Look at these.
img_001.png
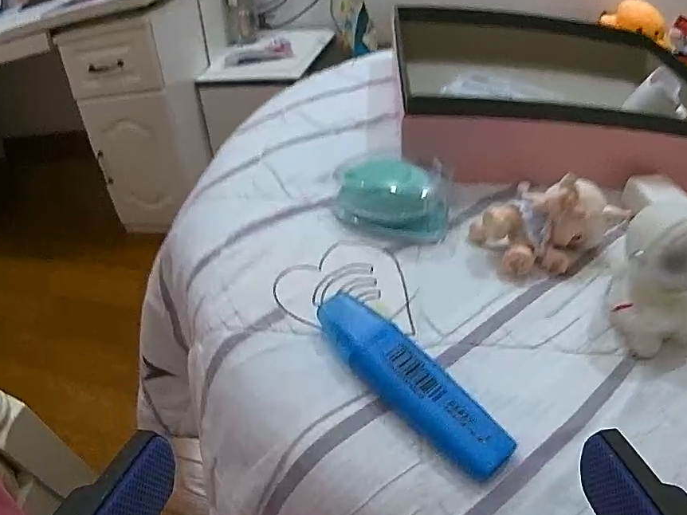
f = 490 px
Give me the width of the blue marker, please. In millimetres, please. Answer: 26 millimetres
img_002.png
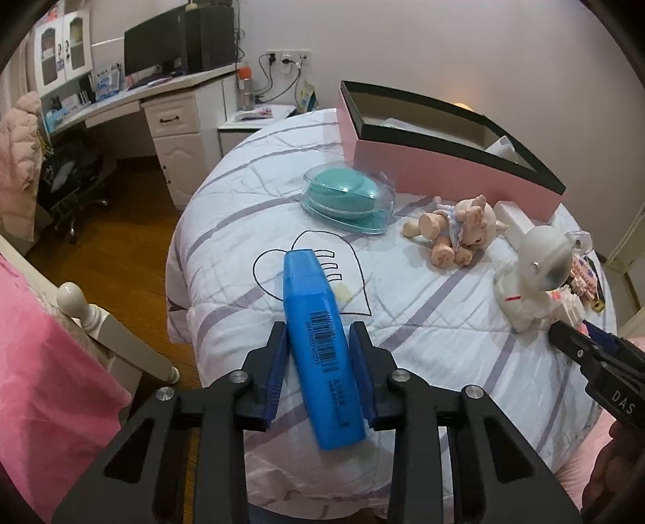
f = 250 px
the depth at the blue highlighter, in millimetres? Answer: 106 millimetres
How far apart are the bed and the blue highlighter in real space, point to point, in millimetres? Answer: 66 millimetres
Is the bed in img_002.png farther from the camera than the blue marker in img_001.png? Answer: nope
